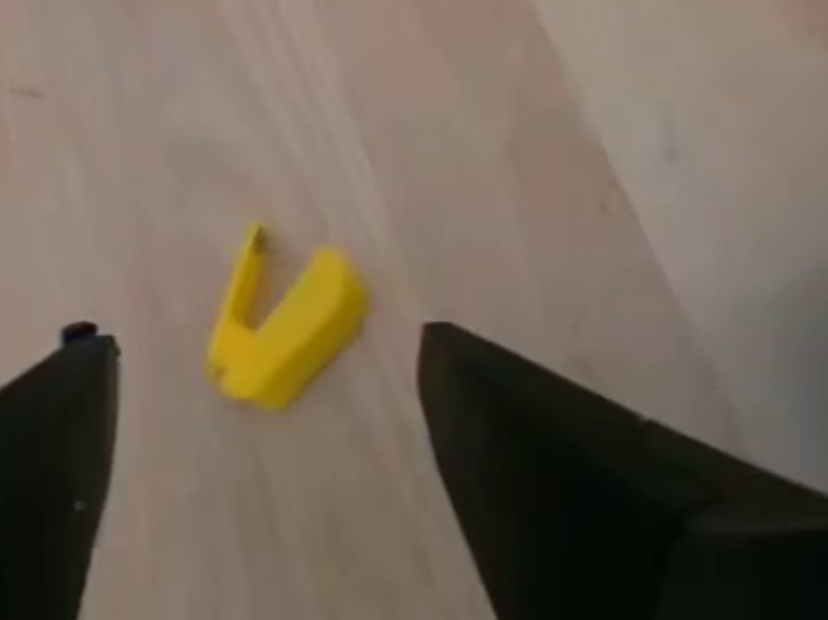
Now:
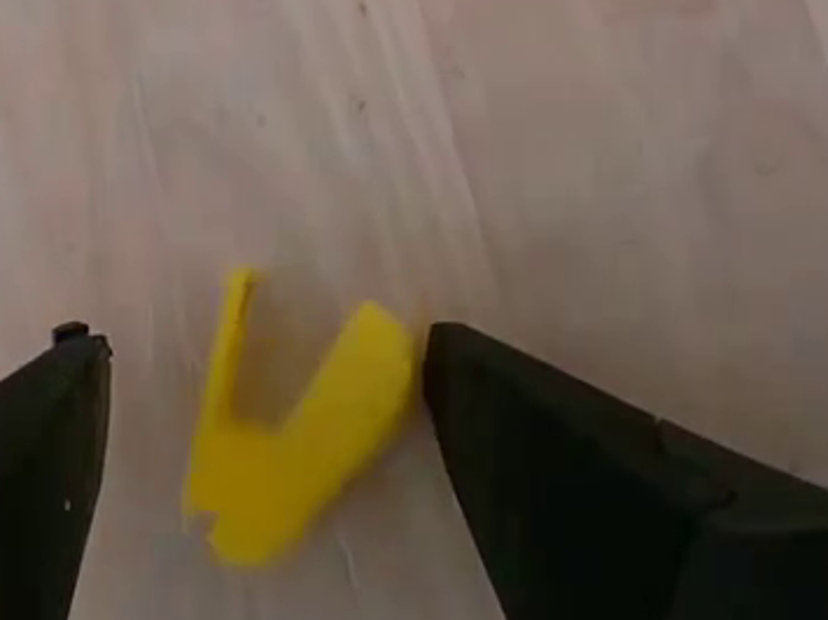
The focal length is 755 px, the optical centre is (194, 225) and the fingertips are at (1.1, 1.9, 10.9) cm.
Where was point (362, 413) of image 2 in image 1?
[316, 311]
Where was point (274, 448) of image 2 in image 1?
[263, 336]
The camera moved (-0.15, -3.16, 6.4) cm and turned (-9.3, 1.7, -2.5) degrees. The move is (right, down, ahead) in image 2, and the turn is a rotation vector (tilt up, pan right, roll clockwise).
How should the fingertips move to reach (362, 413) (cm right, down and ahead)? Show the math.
Match in image 1: (316, 311)
Lens distortion: small
With the camera's turn undone = (316, 311) rotated by (9.3, -1.7, 2.5) degrees = (291, 193)
Disparity in y = 193 - 413 = -220 px
Pixels from centre = 193 - 225 = -32 px
Depth = (focal length · move down - pixels from centre · move ahead) / disparity = (755 · (-3.16) - (-32) · 6.4) / (-220) = (-2385.8 - (-204.8)) / (-220) = -2181 / (-220) = 9.9 cm
Right of the camera = (x - centre x) · depth / focal length = (362 - 194) · 9.9 / 755 = 2.2 cm
Down from the camera = (y - centre y) · depth / focal length = (413 - 225) · 9.9 / 755 = 2.5 cm
From the fingertips = (right, down, depth) - fingertips = (2.2, 2.5, 9.9) - (1.1, 1.9, 10.9) = (1.1, 0.6, -1.0) cm
Is that point where the fingertips would close? yes
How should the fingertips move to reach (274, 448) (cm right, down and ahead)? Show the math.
Match in image 1: (263, 336)
Lens distortion: small
With the camera's turn undone = (263, 336) rotated by (9.3, -1.7, 2.5) degrees = (238, 215)
Disparity in y = 215 - 448 = -233 px
Pixels from centre = 215 - 225 = -10 px
Depth = (focal length · move down - pixels from centre · move ahead) / disparity = (755 · (-3.16) - (-10) · 6.4) / (-233) = (-2385.8 - (-64)) / (-233) = -2321.8 / (-233) = 10.0 cm
Right of the camera = (x - centre x) · depth / focal length = (274 - 194) · 10.0 / 755 = 1.1 cm
Down from the camera = (y - centre y) · depth / focal length = (448 - 225) · 10.0 / 755 = 3.0 cm
From the fingertips = (right, down, depth) - fingertips = (1.1, 3.0, 10.0) - (1.1, 1.9, 10.9) = (0.0, 1.1, -0.9) cm
Is that point where the fingertips would close? yes
